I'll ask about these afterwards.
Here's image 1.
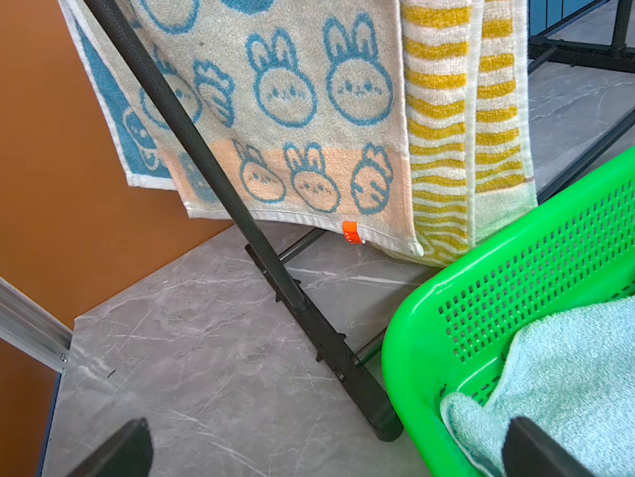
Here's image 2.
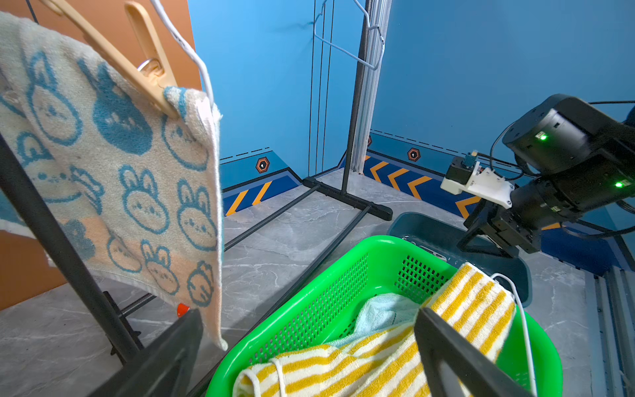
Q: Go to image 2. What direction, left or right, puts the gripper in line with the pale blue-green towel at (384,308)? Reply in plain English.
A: With respect to the fingers, the pale blue-green towel at (384,308) is located on the right.
